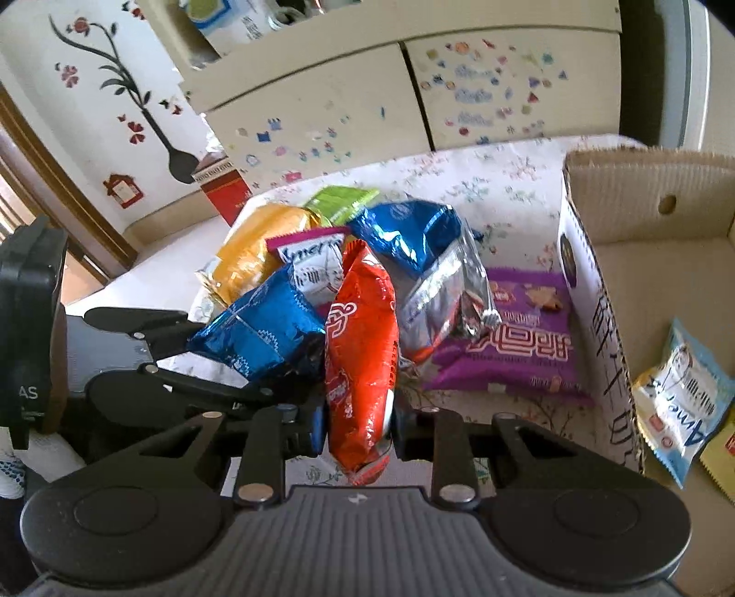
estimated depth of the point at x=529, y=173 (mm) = 303
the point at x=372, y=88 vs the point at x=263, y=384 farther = point at x=372, y=88
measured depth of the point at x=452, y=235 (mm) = 237
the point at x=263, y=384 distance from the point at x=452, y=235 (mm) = 164
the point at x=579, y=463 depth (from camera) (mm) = 58
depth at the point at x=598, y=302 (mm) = 143
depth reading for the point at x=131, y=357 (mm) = 149
